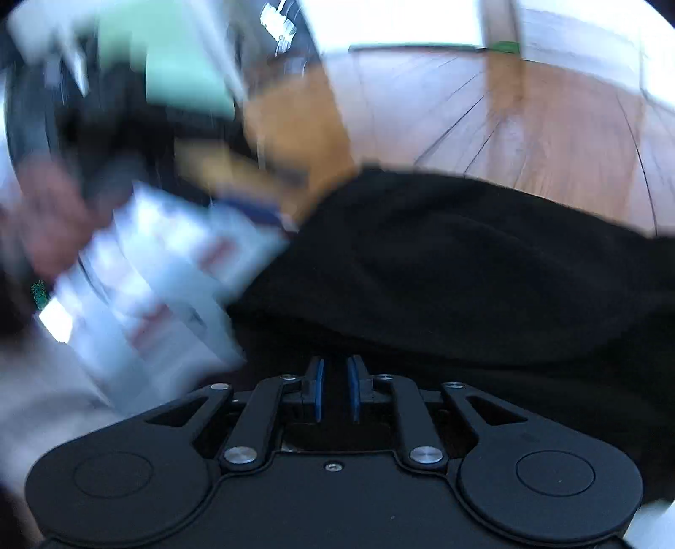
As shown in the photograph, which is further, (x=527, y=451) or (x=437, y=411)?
(x=437, y=411)

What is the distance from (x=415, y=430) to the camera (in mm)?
65

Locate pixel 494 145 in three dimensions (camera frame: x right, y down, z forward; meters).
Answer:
(0.238, -0.227, 0.405)

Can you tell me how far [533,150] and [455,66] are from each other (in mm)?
662

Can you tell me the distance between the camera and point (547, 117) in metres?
0.444

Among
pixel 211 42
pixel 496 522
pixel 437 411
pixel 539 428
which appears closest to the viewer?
pixel 496 522

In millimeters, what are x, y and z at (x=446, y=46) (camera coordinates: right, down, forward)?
(415, -958, 890)

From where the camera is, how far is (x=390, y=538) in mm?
37

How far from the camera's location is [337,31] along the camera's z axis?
3.823 feet

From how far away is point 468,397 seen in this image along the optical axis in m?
0.082

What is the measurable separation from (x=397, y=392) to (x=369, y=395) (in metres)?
0.011

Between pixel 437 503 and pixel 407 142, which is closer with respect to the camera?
pixel 437 503

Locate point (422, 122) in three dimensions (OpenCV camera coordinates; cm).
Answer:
(15.3, -31.6, 50.9)

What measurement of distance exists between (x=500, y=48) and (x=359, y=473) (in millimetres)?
1274

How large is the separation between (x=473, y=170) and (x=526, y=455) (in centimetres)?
40.4

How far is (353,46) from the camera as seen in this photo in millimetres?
1193

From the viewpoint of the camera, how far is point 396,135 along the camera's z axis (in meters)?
0.495

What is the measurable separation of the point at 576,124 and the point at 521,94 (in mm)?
190

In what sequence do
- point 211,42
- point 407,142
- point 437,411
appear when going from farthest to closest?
point 211,42, point 407,142, point 437,411

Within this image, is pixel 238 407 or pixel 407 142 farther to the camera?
pixel 407 142

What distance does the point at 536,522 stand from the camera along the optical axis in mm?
34

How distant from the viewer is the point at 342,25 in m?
1.112

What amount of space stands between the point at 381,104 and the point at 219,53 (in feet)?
2.158
